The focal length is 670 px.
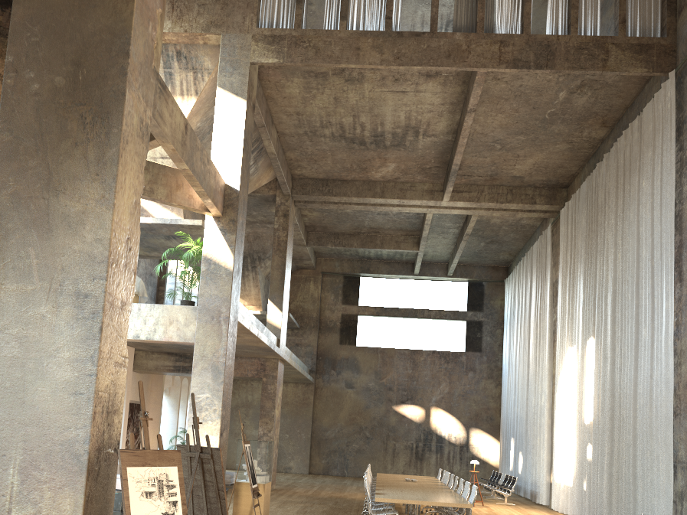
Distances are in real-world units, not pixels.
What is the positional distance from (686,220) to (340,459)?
1920cm

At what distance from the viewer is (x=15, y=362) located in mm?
5394

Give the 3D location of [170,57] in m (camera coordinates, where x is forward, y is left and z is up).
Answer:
(14.44, 3.52, 4.02)

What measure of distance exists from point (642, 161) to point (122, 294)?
11.5m

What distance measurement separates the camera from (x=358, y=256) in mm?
29118

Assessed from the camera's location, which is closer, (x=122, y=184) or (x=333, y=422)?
(x=122, y=184)

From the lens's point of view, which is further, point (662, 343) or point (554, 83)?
point (554, 83)

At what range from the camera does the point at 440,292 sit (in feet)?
191

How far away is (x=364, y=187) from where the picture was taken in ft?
67.9

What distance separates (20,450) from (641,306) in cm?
1157

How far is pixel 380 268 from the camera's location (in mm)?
29437

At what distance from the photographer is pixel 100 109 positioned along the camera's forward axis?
593 cm

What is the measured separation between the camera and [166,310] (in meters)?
12.9

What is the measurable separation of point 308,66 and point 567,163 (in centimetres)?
839

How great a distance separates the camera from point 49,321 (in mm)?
5469

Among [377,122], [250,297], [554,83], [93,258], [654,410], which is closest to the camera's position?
[93,258]

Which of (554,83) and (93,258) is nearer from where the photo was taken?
(93,258)

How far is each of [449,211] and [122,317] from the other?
16407 millimetres

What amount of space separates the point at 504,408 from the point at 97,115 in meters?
23.1

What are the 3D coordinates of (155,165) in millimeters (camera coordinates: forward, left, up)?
(12290, 3339, 1600)

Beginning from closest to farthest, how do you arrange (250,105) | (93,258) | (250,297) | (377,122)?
(93,258) → (250,105) → (377,122) → (250,297)

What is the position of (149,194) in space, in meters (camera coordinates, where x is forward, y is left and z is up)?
(12.12, 3.41, 1.08)

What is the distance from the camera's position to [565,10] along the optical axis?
45.9ft
